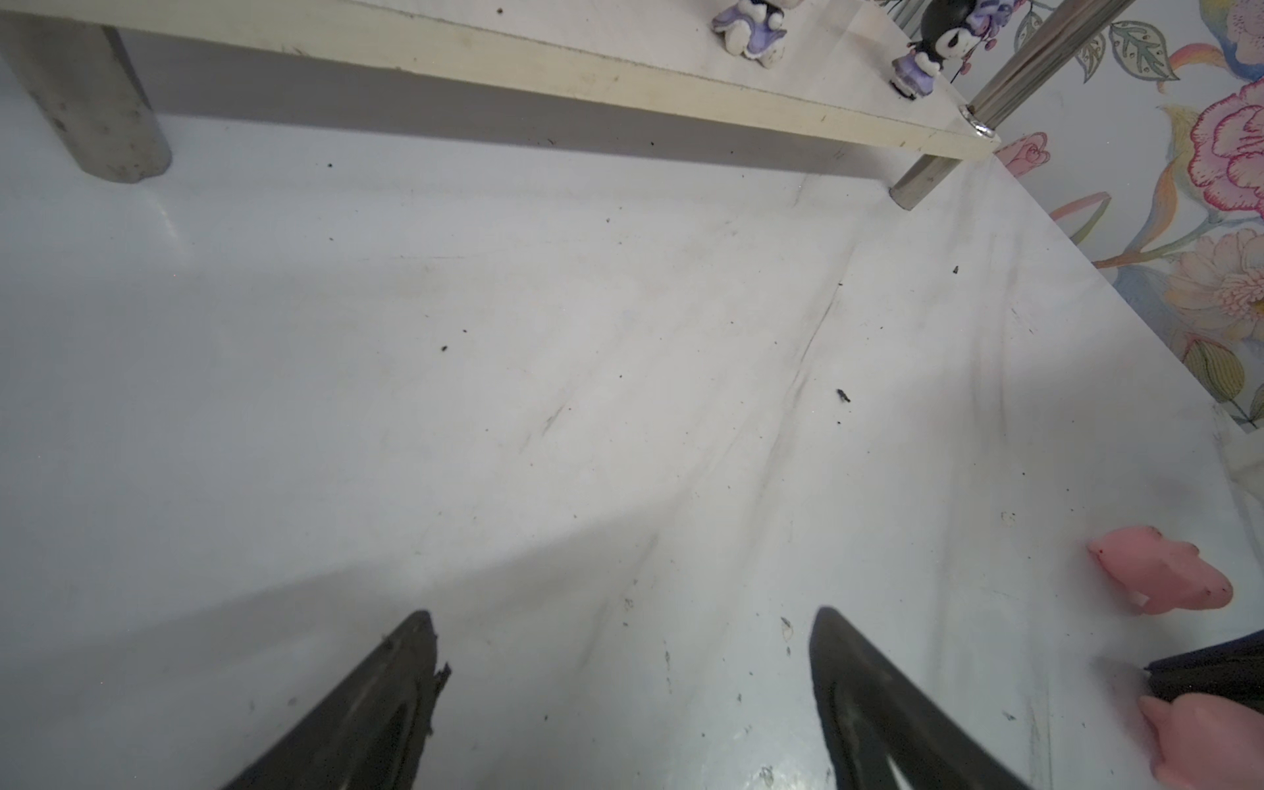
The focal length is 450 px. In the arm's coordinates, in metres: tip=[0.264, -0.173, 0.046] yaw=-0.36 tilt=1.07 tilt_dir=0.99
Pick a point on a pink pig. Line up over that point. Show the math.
Pink pig: pixel (1143, 569)
Where the gripper would land: (569, 651)
Offset right in the image: about 0.292 m
Offset up in the image: about 0.035 m
Image right, in the arm's axes = (cos(yaw), sin(yaw)) = (cos(-0.36), sin(-0.36)) = (0.936, -0.352)
Image up, in the arm's axes = (-sin(yaw), cos(yaw)) = (0.352, 0.936)
Move = offset right * image right + offset up * image up = 0.292 * (0.936, -0.352) + 0.035 * (0.352, 0.936) = (0.286, -0.070) m
Target = tip + move = (0.264, -0.173) + (0.286, -0.070) = (0.550, -0.243) m
Length of the move = sqrt(0.286^2 + (-0.070)^2) = 0.294 m
Lined up before moving (within 0.02 m)? 0.294 >= 0.02, so no
